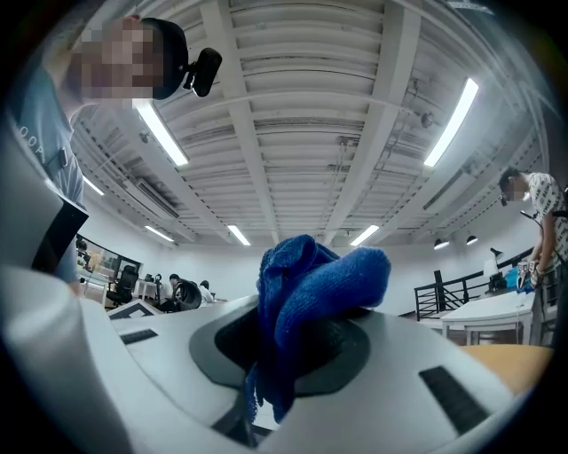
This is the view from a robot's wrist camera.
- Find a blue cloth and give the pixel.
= (306, 293)
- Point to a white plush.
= Not in the image.
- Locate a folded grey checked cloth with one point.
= No folded grey checked cloth visible.
